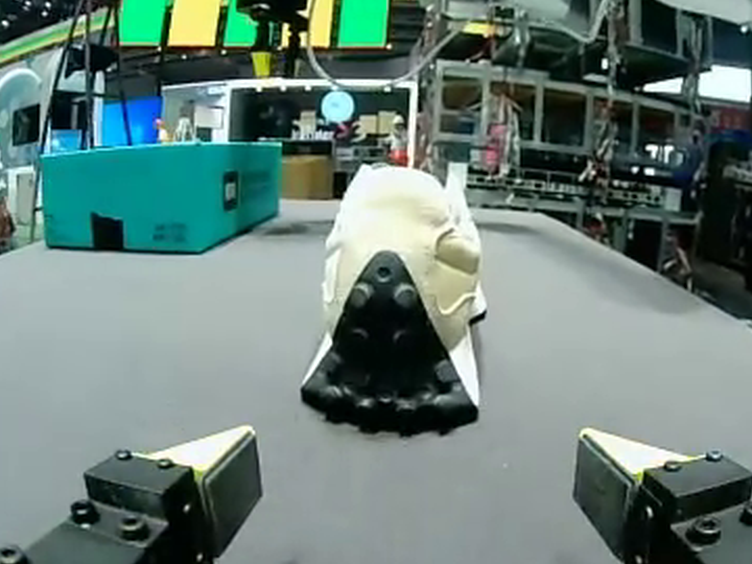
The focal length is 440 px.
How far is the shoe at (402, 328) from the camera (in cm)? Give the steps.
Real span ≈ 12.1 cm
Opposite edges: (385, 428), (428, 177)
Span in pixels = sqrt((428 - 385)^2 + (428 - 177)^2) = 255 px
Distance from the camera = focal length * real span / span in pixels = 440 * 12.1 / 255 = 20.9 cm
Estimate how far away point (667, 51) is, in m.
2.248
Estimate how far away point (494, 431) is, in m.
0.211
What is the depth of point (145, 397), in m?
0.199
